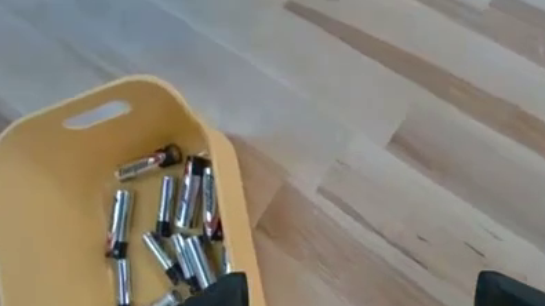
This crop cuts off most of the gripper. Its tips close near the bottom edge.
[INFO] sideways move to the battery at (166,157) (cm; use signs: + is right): -12.1
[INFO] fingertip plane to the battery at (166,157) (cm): 21.4
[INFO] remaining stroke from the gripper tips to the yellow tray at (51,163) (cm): 19.1
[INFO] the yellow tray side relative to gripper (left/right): left
